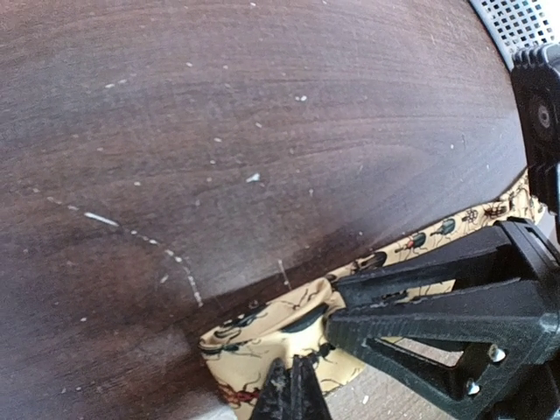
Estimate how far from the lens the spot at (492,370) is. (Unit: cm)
7.7
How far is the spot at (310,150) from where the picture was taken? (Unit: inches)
5.2
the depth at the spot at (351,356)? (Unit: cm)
11.5
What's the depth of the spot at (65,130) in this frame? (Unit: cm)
8.3
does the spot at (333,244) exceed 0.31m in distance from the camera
nope
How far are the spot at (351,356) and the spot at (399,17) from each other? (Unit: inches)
9.2
